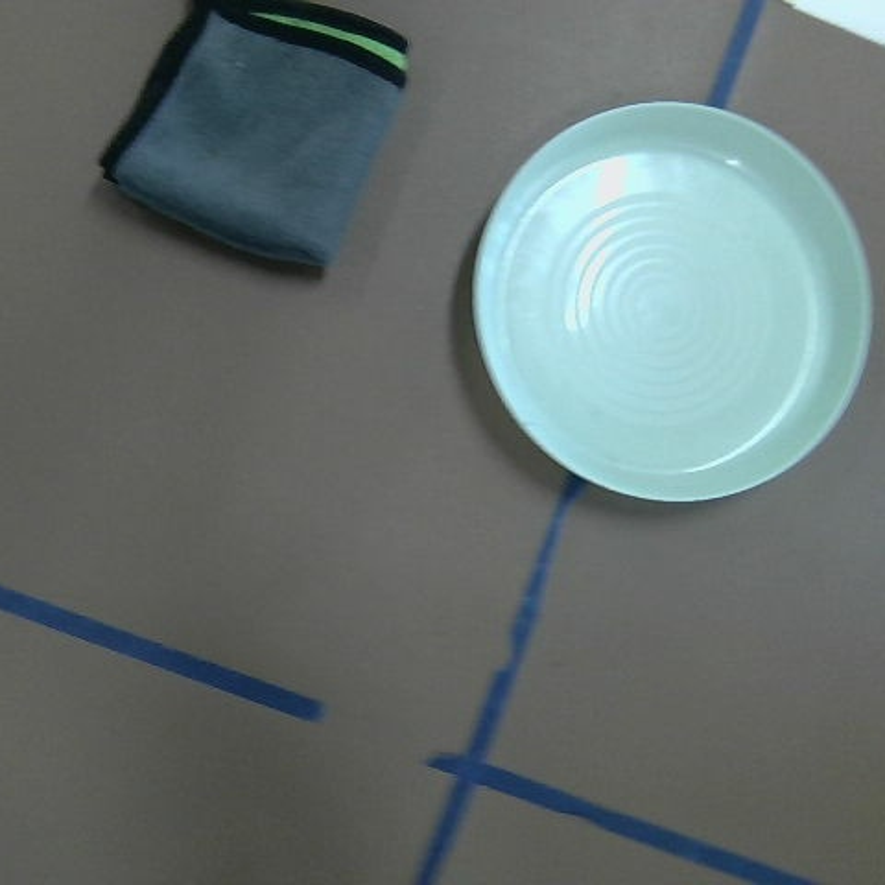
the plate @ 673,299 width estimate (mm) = 190
